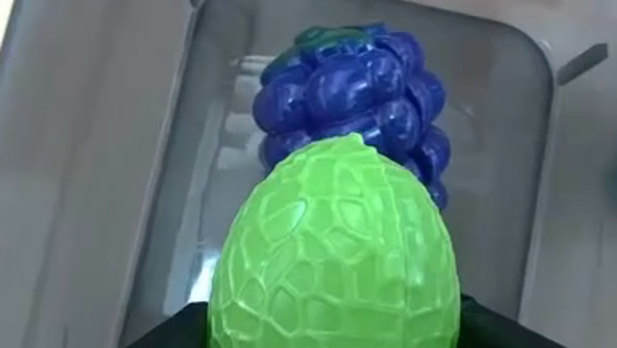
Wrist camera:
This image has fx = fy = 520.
**Is the separation between the light green netted melon at pixel (332, 316) and the tool tip below 5 cm?**
Yes.

